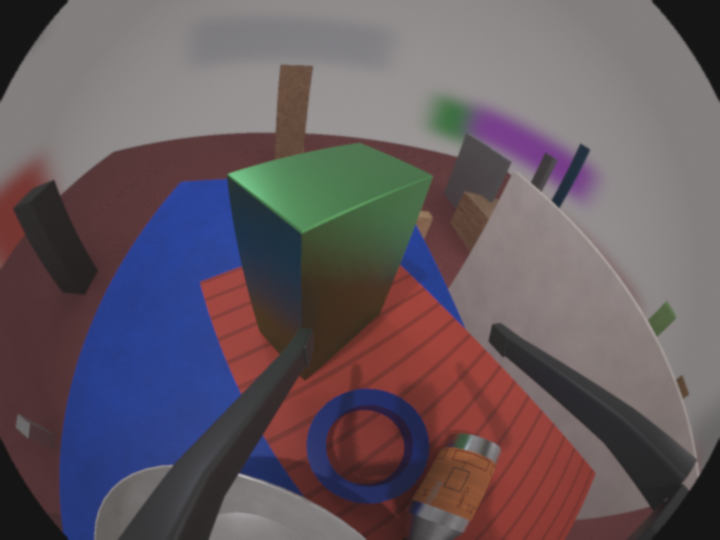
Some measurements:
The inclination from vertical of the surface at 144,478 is 9 degrees.
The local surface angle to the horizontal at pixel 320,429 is 0 degrees.
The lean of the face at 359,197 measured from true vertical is 89 degrees.
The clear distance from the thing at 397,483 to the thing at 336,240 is 3 cm.
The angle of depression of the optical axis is 44 degrees.
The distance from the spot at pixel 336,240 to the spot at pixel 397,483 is 20 cm.
